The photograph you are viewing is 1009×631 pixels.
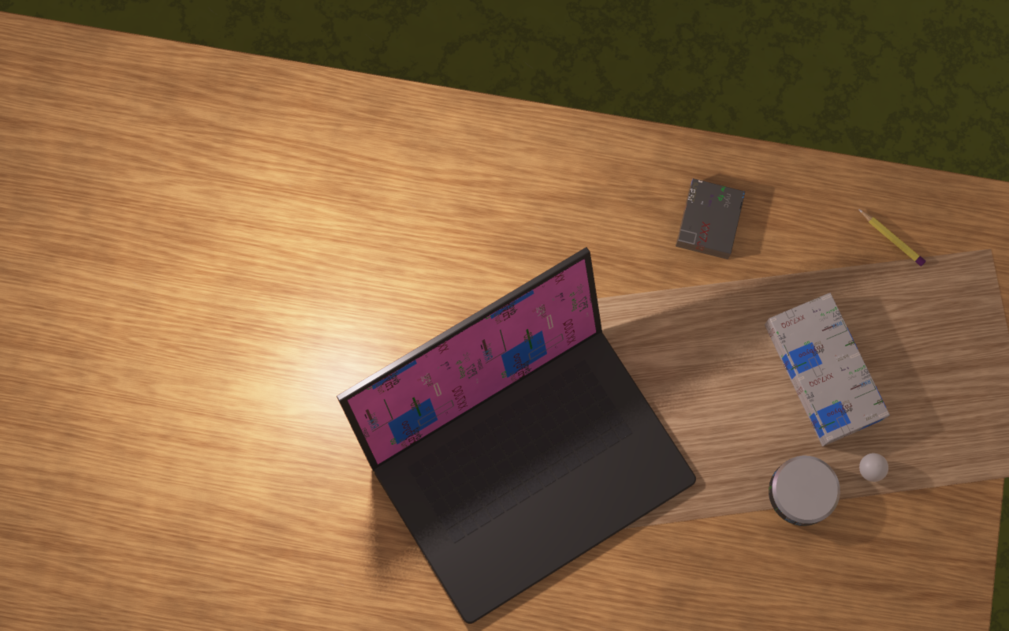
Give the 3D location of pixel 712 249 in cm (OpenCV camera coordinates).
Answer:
(26.7, -8.5, 224.5)

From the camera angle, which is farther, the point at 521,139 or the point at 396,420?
the point at 521,139

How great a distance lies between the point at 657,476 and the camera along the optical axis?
7.173 ft

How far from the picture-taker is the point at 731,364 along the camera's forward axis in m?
2.236

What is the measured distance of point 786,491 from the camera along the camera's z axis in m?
2.164

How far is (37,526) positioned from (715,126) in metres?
1.381

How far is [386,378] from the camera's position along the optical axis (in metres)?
2.014

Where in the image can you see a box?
(826, 369)

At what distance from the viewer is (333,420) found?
2.203 metres

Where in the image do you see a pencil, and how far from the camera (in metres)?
[894,239], 2.273 metres

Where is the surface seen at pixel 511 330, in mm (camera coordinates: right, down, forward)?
(8, 17, 2088)

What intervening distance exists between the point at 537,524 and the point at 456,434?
152mm

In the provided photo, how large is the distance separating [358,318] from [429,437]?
18.2 centimetres

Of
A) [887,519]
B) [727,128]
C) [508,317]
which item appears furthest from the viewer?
[727,128]

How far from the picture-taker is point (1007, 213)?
2.297 meters

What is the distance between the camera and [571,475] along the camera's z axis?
7.164ft

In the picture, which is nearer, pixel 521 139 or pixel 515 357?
pixel 515 357

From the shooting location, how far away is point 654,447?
2.195m

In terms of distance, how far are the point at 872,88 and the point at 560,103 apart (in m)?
0.541
